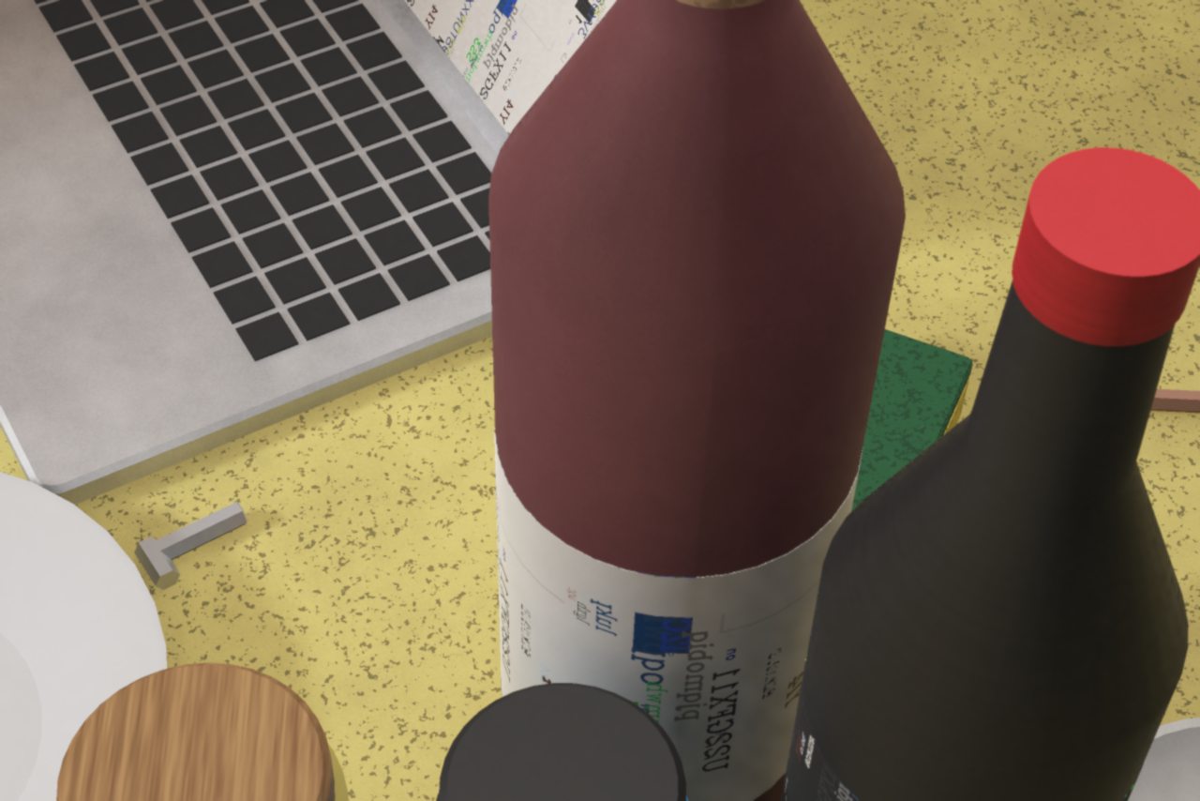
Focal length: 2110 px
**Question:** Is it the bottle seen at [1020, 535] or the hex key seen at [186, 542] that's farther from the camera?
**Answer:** the hex key

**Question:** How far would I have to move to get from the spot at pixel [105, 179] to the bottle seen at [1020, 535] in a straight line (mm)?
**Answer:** about 460 mm

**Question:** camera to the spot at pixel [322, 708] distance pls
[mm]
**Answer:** about 632 mm

